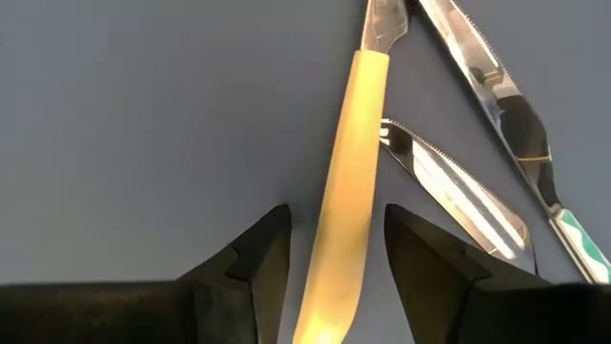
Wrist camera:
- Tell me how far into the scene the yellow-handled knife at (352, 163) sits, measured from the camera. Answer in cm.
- 9.3 cm
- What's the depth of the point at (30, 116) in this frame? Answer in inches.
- 3.3 in
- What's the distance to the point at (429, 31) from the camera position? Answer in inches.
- 3.7 in
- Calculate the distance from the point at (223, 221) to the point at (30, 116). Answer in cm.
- 6.2 cm
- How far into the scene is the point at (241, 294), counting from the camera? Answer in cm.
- 5.5 cm
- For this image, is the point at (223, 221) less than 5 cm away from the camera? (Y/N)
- N
